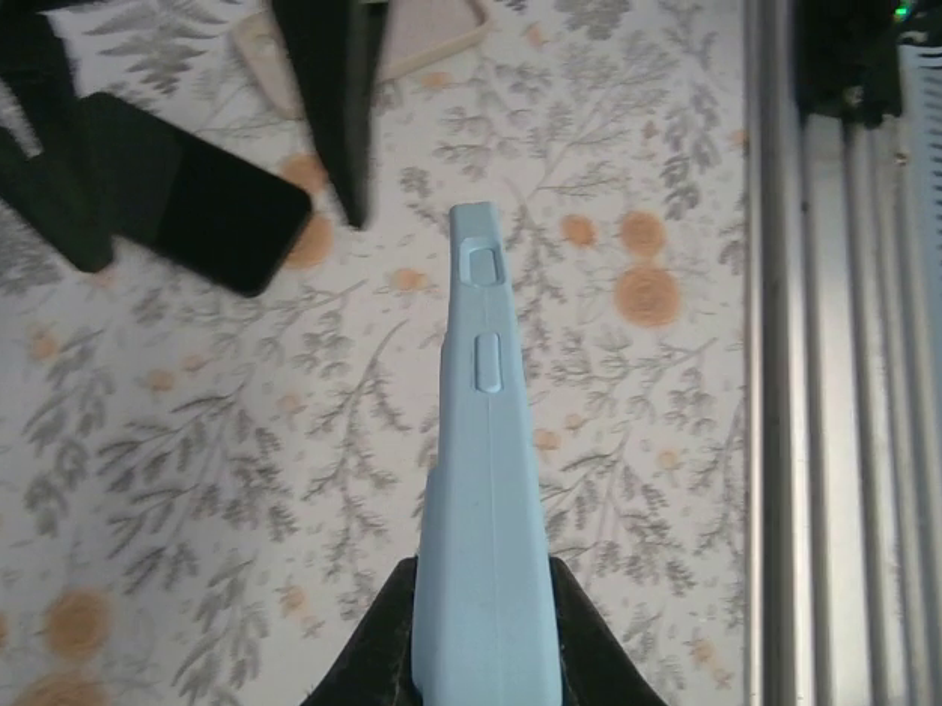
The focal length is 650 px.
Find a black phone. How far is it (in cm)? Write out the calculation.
Location: (197, 203)
Opposite edges: (150, 248), (204, 140)
Size in pixels = sqrt((204 - 150)^2 + (248 - 140)^2) = 121 px
Physical size ≈ 7.0 cm
Distance = focal length * physical size / size in pixels = 650 * 7.0 / 121 = 37.6 cm
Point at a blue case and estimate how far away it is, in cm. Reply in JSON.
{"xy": [486, 639], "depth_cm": 6.0}
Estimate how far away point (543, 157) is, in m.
0.401
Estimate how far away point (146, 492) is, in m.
0.318
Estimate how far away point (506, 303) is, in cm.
11.2
